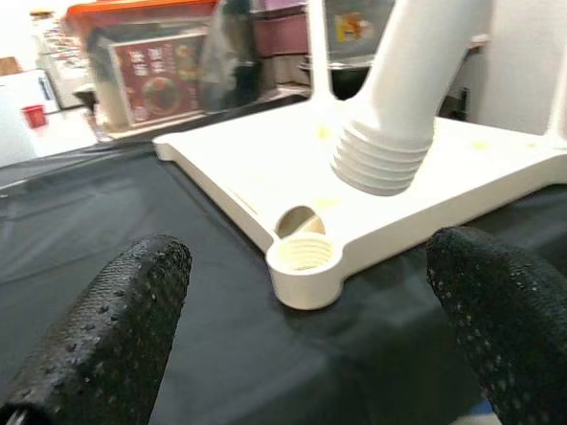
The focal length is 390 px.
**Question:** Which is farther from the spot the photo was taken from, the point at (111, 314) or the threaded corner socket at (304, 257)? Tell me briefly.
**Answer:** The threaded corner socket at (304, 257) is deeper.

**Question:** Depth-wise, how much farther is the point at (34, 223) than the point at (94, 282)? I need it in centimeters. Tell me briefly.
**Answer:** Looks like 47.4 cm.

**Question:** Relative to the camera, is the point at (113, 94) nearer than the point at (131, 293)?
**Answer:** No.

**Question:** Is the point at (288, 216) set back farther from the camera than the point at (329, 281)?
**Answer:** Yes.

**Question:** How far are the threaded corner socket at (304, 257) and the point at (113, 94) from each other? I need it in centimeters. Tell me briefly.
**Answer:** Approximately 84.4 cm.

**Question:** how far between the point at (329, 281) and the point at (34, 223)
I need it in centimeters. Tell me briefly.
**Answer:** ~46.5 cm

